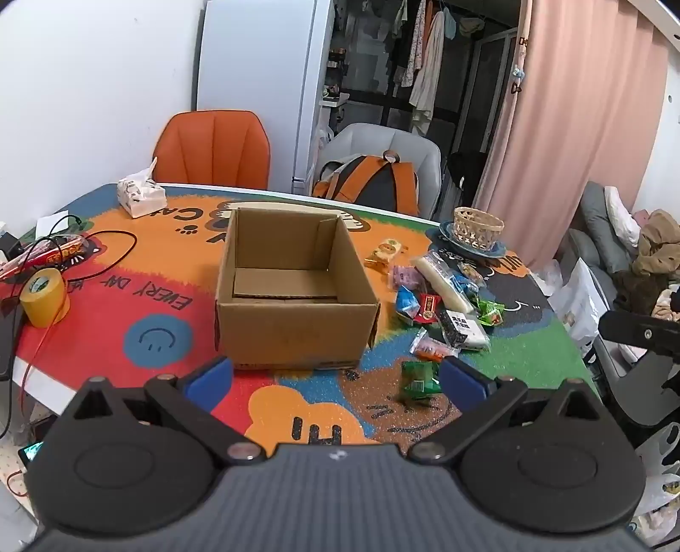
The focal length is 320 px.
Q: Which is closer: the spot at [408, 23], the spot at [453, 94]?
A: spot at [408, 23]
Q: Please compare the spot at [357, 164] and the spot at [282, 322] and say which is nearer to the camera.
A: spot at [282, 322]
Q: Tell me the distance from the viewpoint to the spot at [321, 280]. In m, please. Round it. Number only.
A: 0.5
